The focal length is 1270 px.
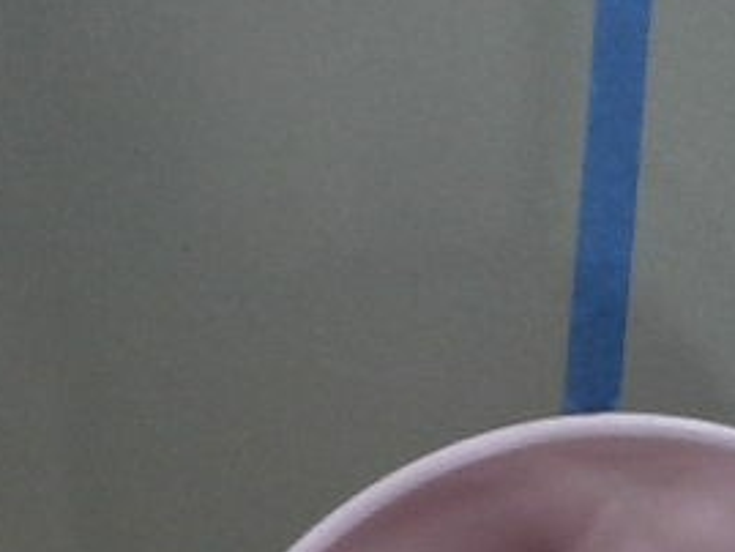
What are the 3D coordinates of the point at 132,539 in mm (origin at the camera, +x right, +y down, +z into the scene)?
(-39, 44, 216)

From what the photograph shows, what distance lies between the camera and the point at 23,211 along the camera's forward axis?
0.217 metres

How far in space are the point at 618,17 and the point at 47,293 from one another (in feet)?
0.354

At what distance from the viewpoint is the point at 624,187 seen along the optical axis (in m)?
0.216

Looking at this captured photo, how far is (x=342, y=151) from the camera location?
0.216m

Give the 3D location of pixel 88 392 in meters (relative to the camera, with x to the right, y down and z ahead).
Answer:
(-0.046, 0.019, 0.216)

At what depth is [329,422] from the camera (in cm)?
21.6

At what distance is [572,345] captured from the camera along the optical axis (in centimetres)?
21.6

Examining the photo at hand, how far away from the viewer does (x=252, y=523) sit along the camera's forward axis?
216mm

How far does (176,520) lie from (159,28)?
0.083 meters

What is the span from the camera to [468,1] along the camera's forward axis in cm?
21.7

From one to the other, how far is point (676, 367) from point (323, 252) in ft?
0.208

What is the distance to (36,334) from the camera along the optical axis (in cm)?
21.7

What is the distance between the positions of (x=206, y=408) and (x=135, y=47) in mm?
62

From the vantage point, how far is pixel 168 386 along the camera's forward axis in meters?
0.216

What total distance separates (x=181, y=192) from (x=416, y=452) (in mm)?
59

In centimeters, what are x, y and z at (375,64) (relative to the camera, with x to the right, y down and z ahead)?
(0.1, -3.6, 21.7)

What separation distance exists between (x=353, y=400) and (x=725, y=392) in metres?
0.064
